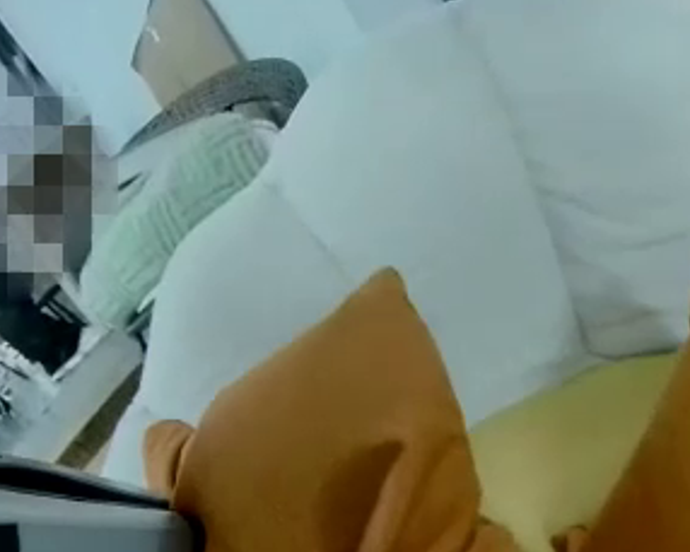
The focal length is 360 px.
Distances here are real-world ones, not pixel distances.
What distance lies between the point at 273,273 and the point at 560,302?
0.262 meters

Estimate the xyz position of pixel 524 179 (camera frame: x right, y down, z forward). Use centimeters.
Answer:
(15.2, -9.0, 30.4)

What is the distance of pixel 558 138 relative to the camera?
0.281 meters

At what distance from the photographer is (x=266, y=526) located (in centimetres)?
10.2

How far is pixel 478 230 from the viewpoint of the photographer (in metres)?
0.310

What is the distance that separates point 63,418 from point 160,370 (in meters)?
1.301

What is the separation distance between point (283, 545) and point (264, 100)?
0.773 meters

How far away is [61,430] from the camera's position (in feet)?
3.560

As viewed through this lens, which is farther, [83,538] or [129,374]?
[129,374]

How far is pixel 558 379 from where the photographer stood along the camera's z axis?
28.7 cm

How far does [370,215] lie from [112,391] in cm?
118.1

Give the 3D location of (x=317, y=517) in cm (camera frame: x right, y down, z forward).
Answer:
(-1.0, 7.6, 9.8)

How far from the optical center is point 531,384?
0.951 feet

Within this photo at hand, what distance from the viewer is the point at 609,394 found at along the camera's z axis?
24.0 cm

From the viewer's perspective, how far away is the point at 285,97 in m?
0.651

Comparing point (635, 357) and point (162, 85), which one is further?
point (162, 85)

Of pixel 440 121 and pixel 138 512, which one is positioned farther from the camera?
pixel 440 121

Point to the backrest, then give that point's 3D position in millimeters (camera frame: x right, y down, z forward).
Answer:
(563, 153), at (174, -110, 280)
